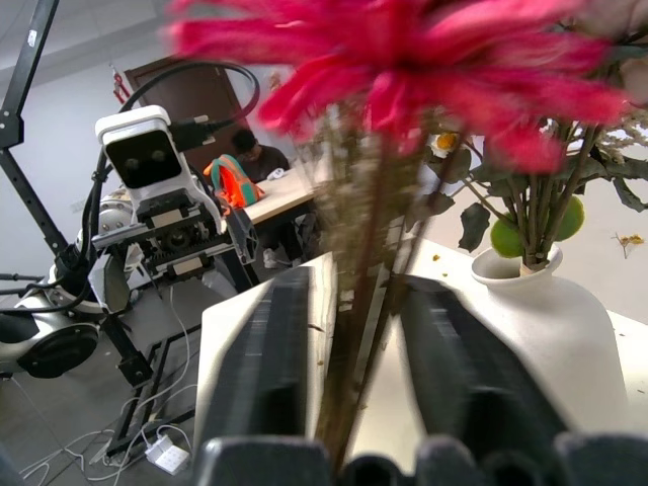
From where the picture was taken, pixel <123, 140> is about 25 cm away.
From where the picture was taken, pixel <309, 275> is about 9 cm away.
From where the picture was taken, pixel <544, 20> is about 7 cm away.
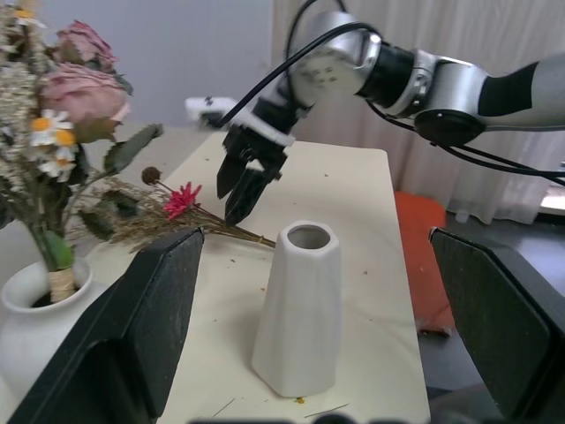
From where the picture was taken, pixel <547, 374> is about 6 cm away.
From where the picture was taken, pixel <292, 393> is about 28 cm away.
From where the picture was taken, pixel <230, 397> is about 28 cm away.
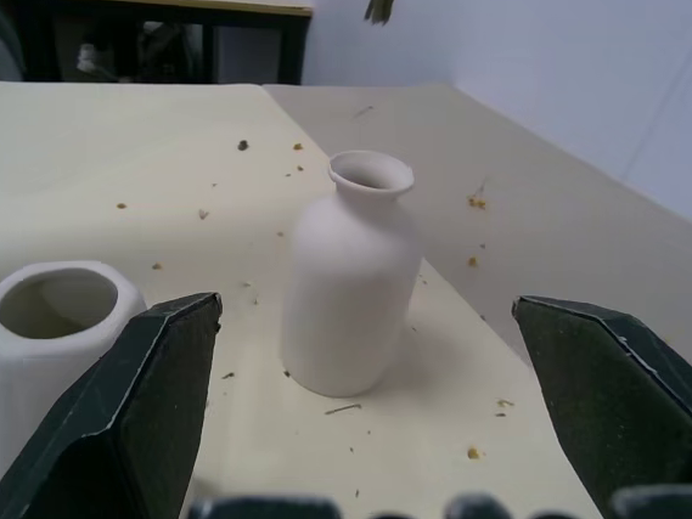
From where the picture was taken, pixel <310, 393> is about 30 cm away.
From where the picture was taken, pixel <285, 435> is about 27 cm away.
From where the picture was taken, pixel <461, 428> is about 30 cm away.
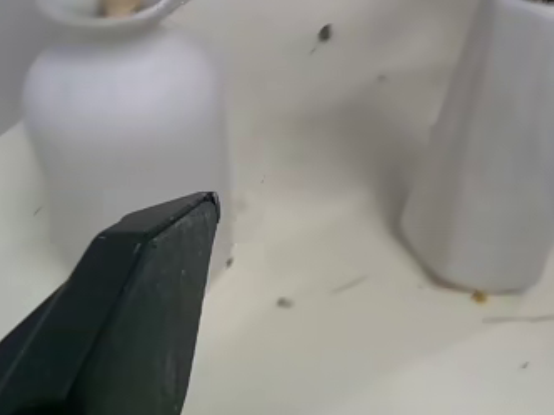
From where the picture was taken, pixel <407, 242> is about 32 cm away.
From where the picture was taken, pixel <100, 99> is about 24 cm away.
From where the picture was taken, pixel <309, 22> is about 48 cm away.
